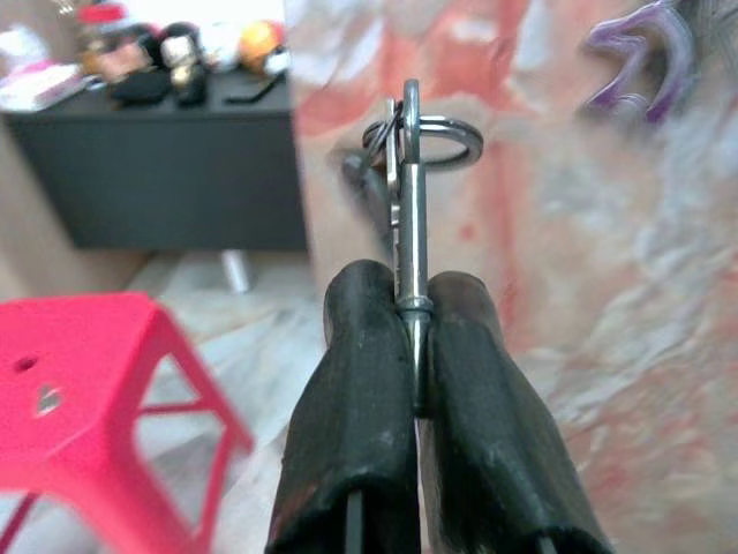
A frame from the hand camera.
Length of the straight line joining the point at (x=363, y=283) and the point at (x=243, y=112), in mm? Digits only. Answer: 867
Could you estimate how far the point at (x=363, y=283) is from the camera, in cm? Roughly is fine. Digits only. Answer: 9
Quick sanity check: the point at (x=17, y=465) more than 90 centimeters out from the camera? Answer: Nope
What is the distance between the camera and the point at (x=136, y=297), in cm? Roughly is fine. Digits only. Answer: 67
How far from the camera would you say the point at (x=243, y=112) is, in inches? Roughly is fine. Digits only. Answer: 34
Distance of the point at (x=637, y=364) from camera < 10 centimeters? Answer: Nope
